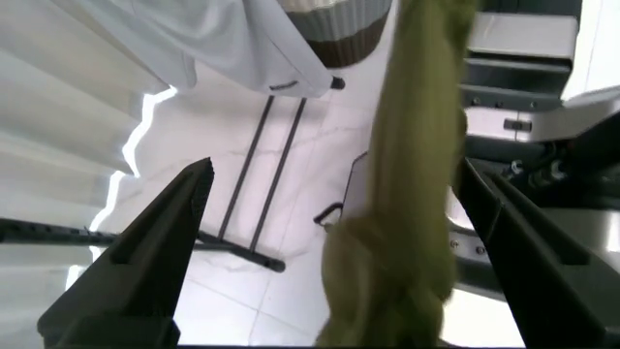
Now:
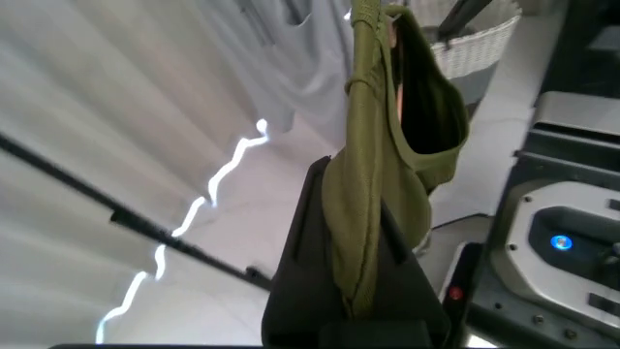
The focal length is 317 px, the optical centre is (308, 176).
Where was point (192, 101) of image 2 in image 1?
[68, 63]
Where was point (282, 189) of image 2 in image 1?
[206, 143]
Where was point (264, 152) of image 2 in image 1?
[176, 107]
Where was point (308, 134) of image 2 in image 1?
[220, 77]
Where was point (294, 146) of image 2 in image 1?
[207, 94]
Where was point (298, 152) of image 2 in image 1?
[214, 100]
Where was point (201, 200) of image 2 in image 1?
[119, 173]
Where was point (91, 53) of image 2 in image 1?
out of view
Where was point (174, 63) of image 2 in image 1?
[24, 16]
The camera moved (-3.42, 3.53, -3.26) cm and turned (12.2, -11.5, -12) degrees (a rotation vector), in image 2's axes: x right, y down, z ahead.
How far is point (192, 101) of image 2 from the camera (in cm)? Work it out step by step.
Same point in image 1: (68, 63)
Lens distortion: small
Corrected for the turn = (68, 63) rotated by (-12.2, 11.5, 12) degrees = (183, 109)
Parallax in x = 183 - 192 = -9 px, too small to triangulate
Estimated depth: about 137.1 cm
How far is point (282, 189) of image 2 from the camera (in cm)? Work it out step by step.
Same point in image 1: (206, 143)
Lens distortion: small
Corrected for the turn = (206, 143) rotated by (-12.2, 11.5, 12) degrees = (275, 197)
Parallax in y = 197 - 189 = 8 px, too small to triangulate
Estimated depth: about 144.7 cm
